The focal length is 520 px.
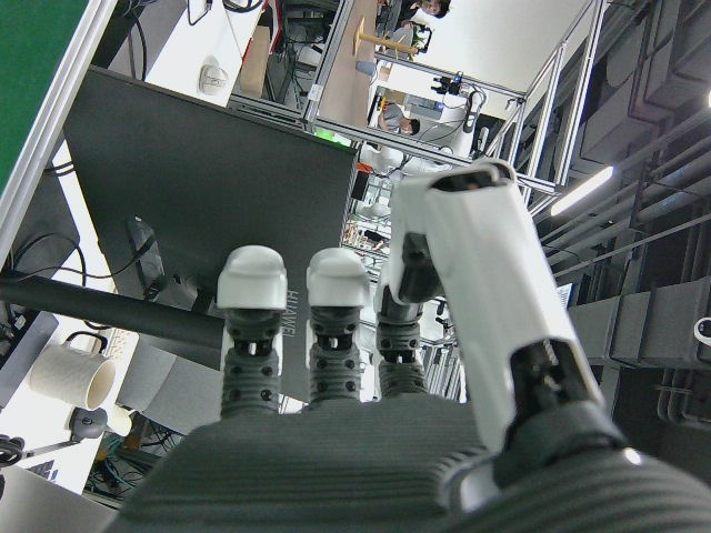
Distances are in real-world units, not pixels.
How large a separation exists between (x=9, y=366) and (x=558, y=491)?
2.585 feet

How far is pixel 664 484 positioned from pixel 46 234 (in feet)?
2.55

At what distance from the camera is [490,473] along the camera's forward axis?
9.0 centimetres

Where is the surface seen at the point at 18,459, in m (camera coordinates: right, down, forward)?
(-0.427, 0.238, 0.645)

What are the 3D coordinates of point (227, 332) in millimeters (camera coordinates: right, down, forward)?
(-48, 23, 191)

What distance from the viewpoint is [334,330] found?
199 mm

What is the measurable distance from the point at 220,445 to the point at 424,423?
4.4 centimetres

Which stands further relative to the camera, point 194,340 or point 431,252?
point 194,340

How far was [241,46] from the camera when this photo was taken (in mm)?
1228

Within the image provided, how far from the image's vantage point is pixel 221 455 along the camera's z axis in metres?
0.11

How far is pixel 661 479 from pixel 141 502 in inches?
3.57

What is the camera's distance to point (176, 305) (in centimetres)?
72.4

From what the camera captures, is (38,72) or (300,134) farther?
(300,134)

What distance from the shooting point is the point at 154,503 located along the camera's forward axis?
9.8 centimetres

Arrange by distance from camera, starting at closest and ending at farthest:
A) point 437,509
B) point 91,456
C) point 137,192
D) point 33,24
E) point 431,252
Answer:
1. point 437,509
2. point 431,252
3. point 33,24
4. point 137,192
5. point 91,456

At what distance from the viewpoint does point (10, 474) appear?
0.73 metres

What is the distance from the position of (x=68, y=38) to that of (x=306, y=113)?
6.924ft

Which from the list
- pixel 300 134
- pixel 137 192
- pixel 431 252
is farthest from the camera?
pixel 137 192

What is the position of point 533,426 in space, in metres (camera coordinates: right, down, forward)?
(0.030, 0.027, 0.087)

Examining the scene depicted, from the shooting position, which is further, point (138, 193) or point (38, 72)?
point (138, 193)

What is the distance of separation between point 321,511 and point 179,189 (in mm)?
514

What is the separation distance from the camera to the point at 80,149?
21.74 inches

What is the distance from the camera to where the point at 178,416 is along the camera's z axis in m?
1.65
